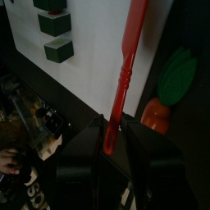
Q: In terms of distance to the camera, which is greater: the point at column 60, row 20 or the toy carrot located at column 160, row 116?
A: The point at column 60, row 20.
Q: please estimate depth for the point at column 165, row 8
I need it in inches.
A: 5.4 in.
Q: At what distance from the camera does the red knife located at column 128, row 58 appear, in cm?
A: 11.4 cm.
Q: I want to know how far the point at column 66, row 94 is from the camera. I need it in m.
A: 0.318 m.
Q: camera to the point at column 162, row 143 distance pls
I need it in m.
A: 0.080 m.
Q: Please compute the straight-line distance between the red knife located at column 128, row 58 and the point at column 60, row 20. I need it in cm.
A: 14.3 cm.
